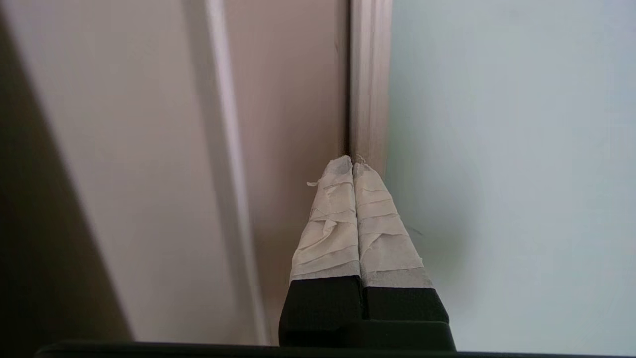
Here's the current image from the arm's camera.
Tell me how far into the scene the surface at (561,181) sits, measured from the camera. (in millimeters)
171 millimeters.
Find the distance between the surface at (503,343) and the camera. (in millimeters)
221 millimeters.
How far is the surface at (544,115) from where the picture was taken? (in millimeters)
159 millimeters.
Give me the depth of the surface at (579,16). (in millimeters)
141 millimeters.
